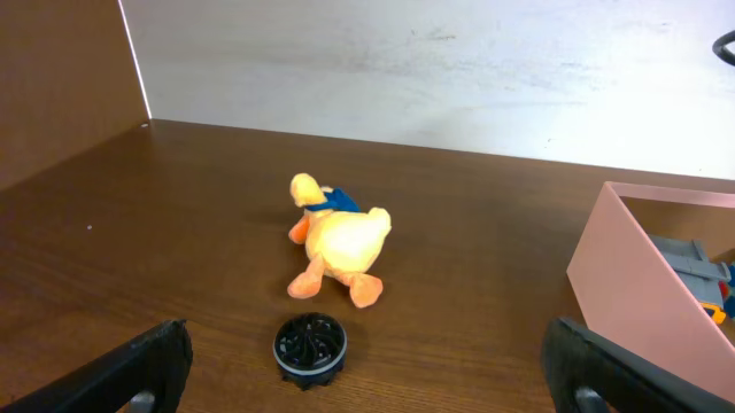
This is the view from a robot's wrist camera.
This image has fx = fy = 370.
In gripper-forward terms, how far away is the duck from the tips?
Something like 20.9 centimeters.
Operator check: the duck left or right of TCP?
I'm going with left.
